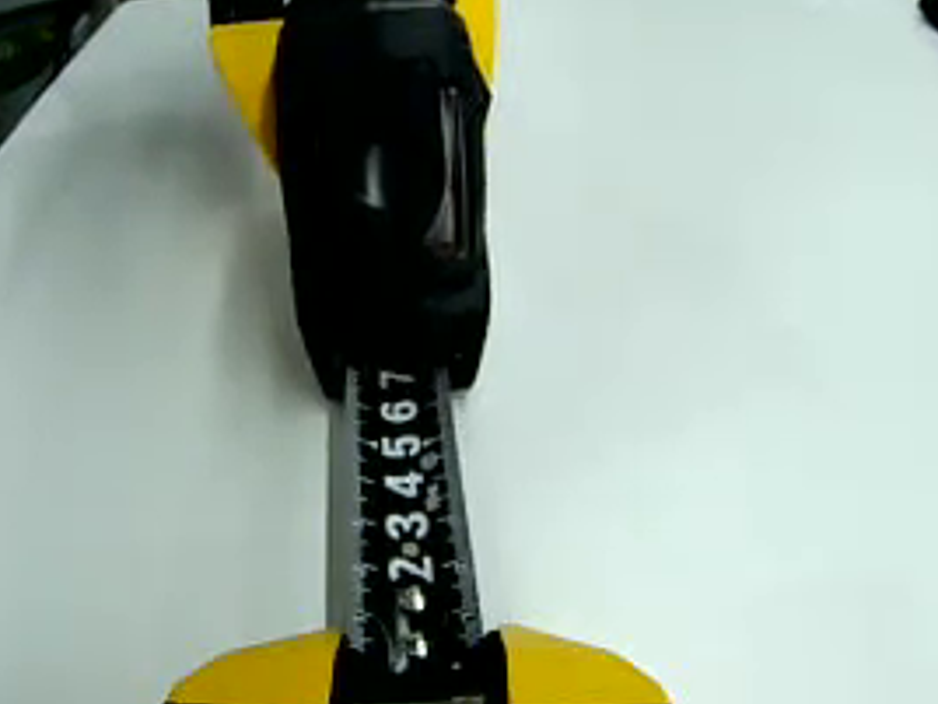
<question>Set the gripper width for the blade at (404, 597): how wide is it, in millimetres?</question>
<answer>24 millimetres.</answer>
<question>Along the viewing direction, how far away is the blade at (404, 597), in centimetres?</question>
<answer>11.9 centimetres.</answer>
